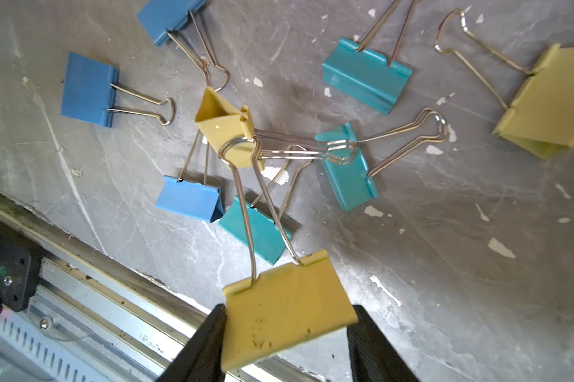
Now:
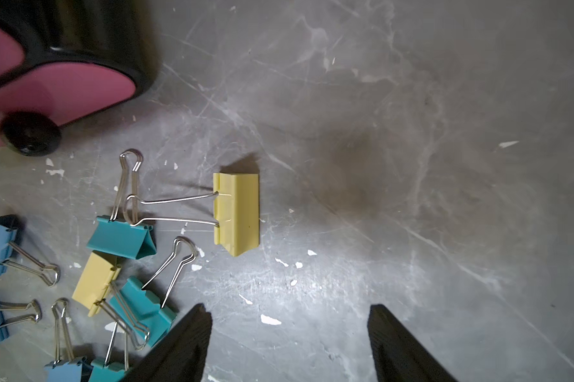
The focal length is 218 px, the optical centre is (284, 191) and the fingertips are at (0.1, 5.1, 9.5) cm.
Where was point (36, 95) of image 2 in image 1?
out of view
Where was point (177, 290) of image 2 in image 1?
[390, 167]
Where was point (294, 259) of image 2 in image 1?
out of view
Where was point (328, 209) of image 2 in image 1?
out of view
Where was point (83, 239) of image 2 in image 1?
[285, 55]
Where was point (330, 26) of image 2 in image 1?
out of view
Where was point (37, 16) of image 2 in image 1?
out of view
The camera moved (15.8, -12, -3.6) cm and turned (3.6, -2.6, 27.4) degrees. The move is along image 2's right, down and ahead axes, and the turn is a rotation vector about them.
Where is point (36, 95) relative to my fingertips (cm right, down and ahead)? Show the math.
In image 1: out of view, so can't triangulate
Depth by eye ≈ 13.9 cm
Right of the camera ≈ -15.9 cm
Down from the camera ≈ -5.8 cm
From the fingertips = (right, down, depth) − fingertips = (-15.9, -5.8, 13.9) − (0.1, 5.1, 9.5) = (-16.0, -10.9, 4.4) cm
Between the fingers? no
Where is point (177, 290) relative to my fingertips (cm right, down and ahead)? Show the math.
In image 1: (390, 167)
Lens distortion: small
Without the rotation = (390, 167) rotated by (-3.6, 2.6, -27.4) degrees = (381, 131)
Parallax in x = 381 − 177 = 204 px
Pixels from centre = 381 − 284 = 97 px
Depth = (focal length × move right − pixels from centre × move ahead) / parallax = (218 × 15.8 − 97 × (-3.6)) / 204 = (3444.4 − (-349.2)) / 204 = 3793.6 / 204 = 18.6 cm
Right of the camera ≈ -9.2 cm
Down from the camera ≈ 7.9 cm
From the fingertips = (right, down, depth) − fingertips = (-9.2, 7.9, 18.6) − (0.1, 5.1, 9.5) = (-9.3, 2.8, 9.1) cm
Between the fingers? no
